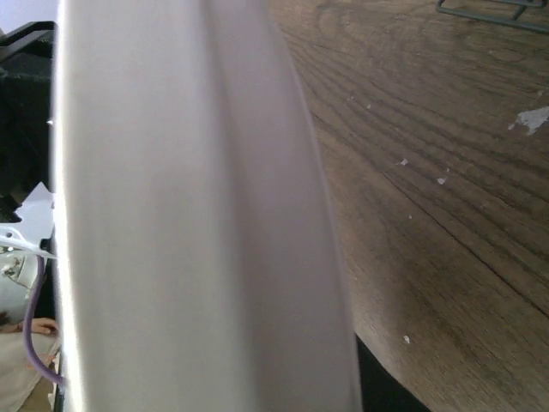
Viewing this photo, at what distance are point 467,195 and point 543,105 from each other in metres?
0.062

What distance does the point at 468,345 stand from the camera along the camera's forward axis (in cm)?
17.8

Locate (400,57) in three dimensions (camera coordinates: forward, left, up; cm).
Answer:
(27.4, -10.5, 12.2)

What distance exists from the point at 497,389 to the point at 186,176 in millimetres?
188

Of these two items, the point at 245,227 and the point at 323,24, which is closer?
the point at 245,227

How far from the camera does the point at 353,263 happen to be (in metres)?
0.249

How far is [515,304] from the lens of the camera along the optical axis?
168 mm

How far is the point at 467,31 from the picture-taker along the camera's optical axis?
23.4 cm

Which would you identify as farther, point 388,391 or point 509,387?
point 509,387

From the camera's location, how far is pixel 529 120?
0.616ft

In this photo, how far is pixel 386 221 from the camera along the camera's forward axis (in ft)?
0.782

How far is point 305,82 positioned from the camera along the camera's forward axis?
14.39 inches

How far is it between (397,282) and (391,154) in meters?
0.095

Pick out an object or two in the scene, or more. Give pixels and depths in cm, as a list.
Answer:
- plate [197,214]: 6.3 cm

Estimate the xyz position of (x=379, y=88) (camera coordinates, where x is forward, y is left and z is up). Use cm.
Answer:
(28.1, -9.0, 9.9)

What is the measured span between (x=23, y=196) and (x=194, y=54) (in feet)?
0.491

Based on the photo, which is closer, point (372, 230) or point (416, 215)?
point (416, 215)

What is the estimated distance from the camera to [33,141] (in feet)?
0.528
